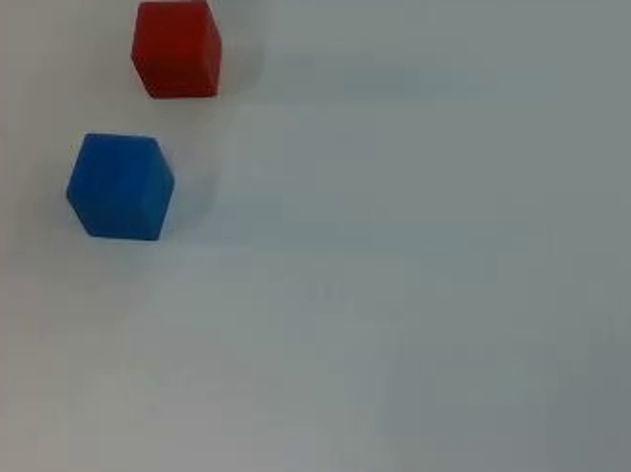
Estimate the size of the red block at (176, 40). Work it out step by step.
Actual size ≈ 3.9 cm
Endpoints: (176, 2), (176, 96)
Size in the image = 96 - 2 = 94 px
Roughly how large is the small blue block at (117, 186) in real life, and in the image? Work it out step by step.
Actual size ≈ 4.2 cm
Endpoints: (70, 183), (173, 190)
Size in the image = sqrt((173 - 70)^2 + (190 - 183)^2) = 103 px
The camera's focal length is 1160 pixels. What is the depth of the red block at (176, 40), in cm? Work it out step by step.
Distance = focal length * actual size / size in the image = 1160 * 3.9 / 94 = 48.1 cm
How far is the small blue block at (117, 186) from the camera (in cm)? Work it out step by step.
Distance = focal length * actual size / size in the image = 1160 * 4.2 / 103 = 47.3 cm
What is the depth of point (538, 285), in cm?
44.2
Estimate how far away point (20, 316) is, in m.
0.448
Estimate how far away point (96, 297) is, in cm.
45.1
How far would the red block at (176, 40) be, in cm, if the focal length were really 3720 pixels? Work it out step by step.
Distance = focal length * actual size / size in the image = 3720 * 3.9 / 94 = 154.3 cm
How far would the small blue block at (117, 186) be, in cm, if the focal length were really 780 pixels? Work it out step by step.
Distance = focal length * actual size / size in the image = 780 * 4.2 / 103 = 31.8 cm
